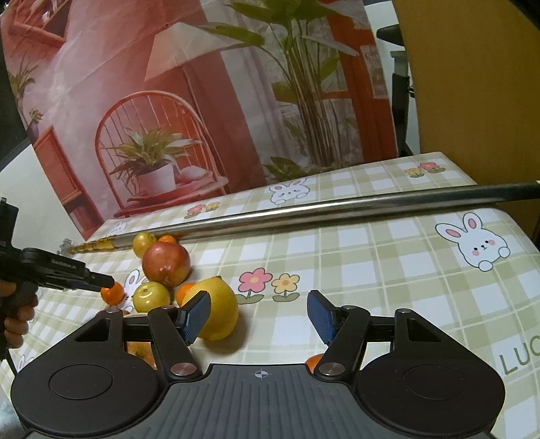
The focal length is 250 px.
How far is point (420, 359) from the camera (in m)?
0.052
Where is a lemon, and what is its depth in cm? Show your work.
Location: (217, 308)
Endpoints: (201, 280), (226, 337)
Size in the image = sqrt((226 - 201)**2 + (337 - 280)**2) = 62 px
Actual size ~ 5.9 cm
Distance from the camera = focal length * actual size / size in the image = 250 * 5.9 / 62 = 23.8 cm
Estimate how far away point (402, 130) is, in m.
0.778
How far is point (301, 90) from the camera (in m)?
0.550
